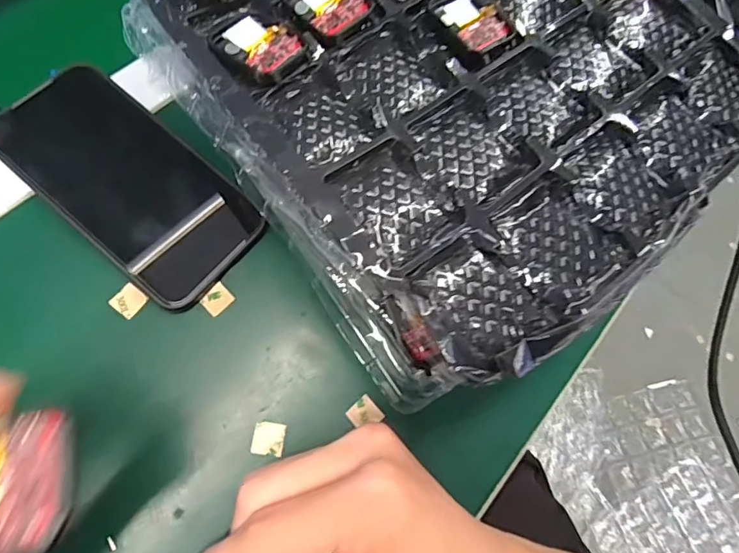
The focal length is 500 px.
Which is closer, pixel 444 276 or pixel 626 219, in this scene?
pixel 444 276

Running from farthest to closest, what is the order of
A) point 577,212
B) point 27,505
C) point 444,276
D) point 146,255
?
point 146,255, point 577,212, point 444,276, point 27,505

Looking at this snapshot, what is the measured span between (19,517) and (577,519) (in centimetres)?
98.6

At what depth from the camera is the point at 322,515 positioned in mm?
191

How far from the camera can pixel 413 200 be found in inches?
8.80

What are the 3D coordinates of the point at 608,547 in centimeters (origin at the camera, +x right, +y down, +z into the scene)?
(39.8, 44.6, 92.9)

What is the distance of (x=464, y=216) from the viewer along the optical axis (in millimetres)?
223

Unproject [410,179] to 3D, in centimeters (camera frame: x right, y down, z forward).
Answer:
(1.9, -4.6, 22.7)

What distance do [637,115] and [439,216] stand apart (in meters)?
0.13

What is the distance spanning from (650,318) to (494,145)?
1.04 meters

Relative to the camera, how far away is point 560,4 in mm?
275

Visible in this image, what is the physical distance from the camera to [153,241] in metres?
0.27

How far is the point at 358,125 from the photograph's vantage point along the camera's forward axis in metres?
0.23

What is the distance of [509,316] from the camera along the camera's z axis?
0.21 metres

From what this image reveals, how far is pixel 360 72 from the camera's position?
9.61 inches

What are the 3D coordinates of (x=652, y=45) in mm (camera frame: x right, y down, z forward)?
(161, -133, 278)

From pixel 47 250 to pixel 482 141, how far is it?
0.792 feet

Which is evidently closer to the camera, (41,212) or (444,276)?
(444,276)

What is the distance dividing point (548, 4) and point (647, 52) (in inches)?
2.42

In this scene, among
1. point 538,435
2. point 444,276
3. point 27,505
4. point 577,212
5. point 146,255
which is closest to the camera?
point 27,505

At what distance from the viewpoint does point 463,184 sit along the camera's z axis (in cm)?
23.1

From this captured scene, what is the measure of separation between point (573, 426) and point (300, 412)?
2.868 feet

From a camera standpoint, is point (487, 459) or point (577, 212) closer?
point (577, 212)
